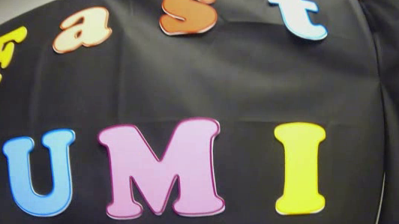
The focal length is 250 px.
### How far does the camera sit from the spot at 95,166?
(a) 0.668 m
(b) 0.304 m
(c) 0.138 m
(a) 0.668 m

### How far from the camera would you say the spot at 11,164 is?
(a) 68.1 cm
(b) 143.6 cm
(a) 68.1 cm

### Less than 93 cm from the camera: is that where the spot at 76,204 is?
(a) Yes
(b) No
(a) Yes

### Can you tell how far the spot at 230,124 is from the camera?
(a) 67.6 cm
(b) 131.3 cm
(a) 67.6 cm

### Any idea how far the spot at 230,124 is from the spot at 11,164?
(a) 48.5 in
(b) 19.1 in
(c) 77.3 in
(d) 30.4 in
(d) 30.4 in

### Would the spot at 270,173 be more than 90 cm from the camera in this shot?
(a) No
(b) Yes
(a) No

